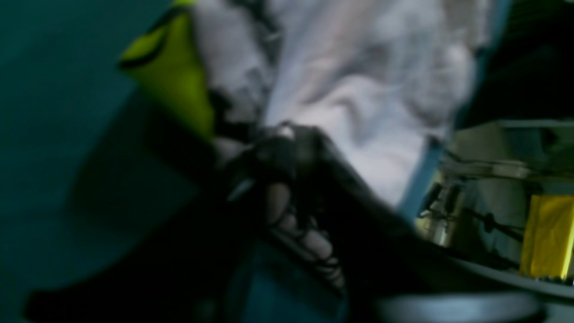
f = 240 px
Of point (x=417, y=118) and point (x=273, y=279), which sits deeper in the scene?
point (x=417, y=118)

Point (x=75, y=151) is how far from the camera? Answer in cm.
9.1 cm, roughly.

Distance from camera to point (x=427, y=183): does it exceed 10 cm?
Yes

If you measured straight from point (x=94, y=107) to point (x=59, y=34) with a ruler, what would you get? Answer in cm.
roughly 2.7 cm

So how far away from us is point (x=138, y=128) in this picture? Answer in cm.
The depth is 10.2 cm.

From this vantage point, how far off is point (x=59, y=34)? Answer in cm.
It's 8.6 cm away.

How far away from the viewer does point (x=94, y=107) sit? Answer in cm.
Approximately 9.3 cm.

